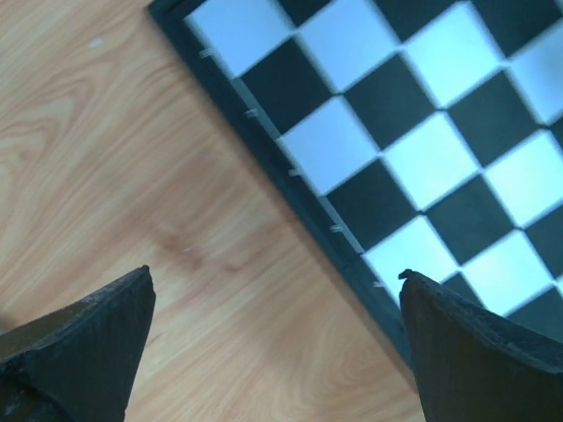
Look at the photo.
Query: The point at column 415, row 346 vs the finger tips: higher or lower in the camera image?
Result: lower
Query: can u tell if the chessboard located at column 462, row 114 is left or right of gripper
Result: right
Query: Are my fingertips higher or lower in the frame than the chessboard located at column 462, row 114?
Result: lower
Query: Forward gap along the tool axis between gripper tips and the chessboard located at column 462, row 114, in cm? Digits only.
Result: 9.5
